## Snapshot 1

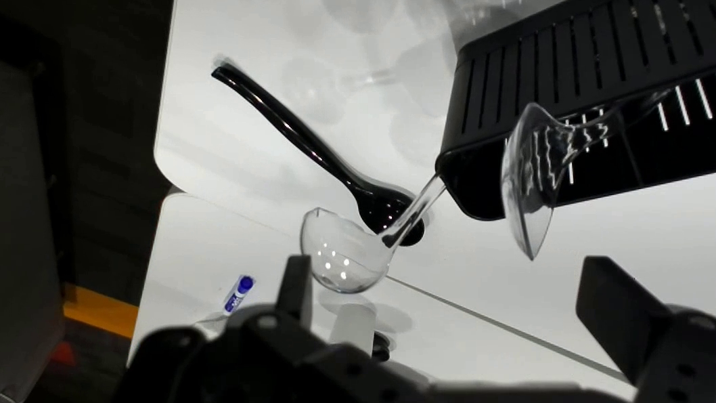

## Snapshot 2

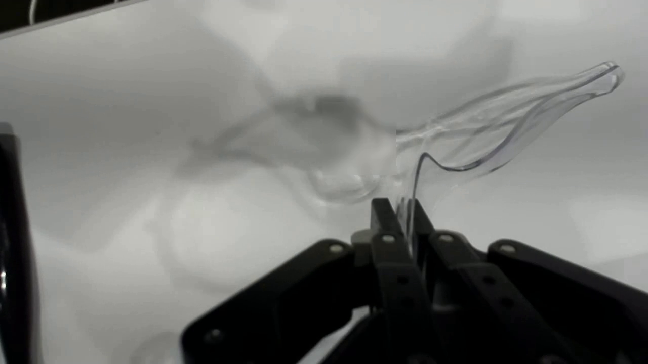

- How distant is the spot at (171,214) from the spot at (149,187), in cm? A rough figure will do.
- ~2 cm
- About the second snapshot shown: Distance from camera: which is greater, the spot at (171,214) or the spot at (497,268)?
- The spot at (171,214), it's more distant.
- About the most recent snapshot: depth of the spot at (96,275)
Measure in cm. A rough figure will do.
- Roughly 24 cm.
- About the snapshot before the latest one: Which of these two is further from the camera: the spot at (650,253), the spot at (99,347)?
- The spot at (99,347) is further away.
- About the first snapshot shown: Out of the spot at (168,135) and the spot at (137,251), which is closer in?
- Closer: the spot at (168,135)
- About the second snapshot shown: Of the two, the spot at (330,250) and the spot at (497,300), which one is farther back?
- The spot at (330,250) is the more distant one.
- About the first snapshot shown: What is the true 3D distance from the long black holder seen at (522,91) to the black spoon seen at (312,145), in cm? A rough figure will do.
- approx 21 cm
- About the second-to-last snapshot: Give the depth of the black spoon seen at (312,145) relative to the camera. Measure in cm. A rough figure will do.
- Close to 44 cm.
